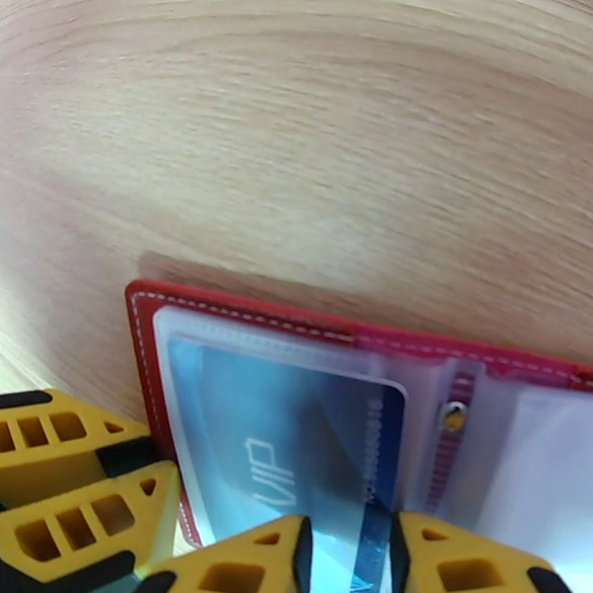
1. Which is it in the photo: is the card holder at column 144, row 335 to the left or to the right of the teal-blue card at column 261, row 436?
(A) right
(B) left
B
2. Assuming the teal-blue card at column 261, row 436 stays put, should the card holder at column 144, row 335 be carried down or up in the picture to reach it?
(A) up
(B) down
B
3. Assess: does a 0.01 m forward motion of the gripper leave the fingertips short of the card holder at column 144, row 335?
(A) No
(B) Yes
B
